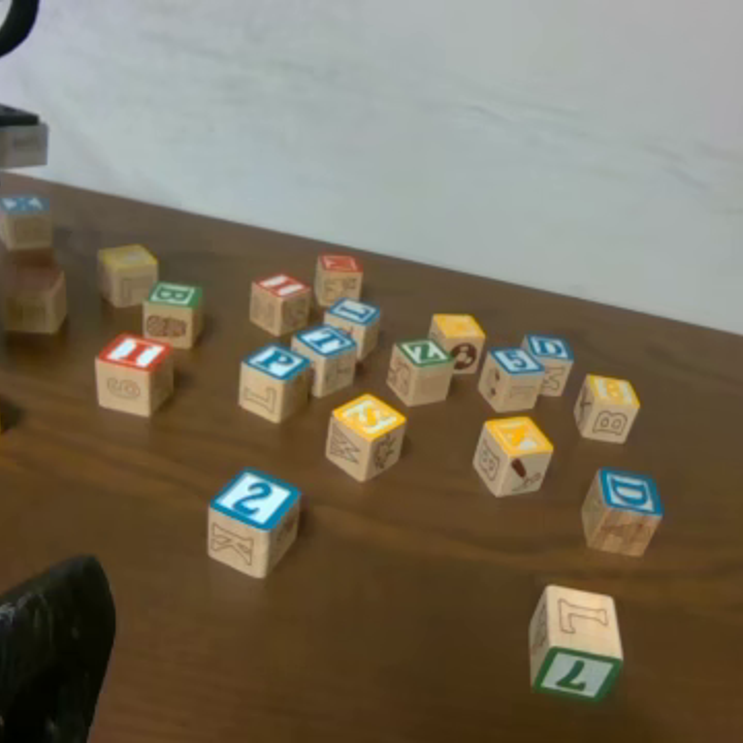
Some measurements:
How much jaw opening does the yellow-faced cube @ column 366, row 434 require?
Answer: Approximately 4.3 cm
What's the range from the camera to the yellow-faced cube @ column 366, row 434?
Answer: Approximately 34.3 cm
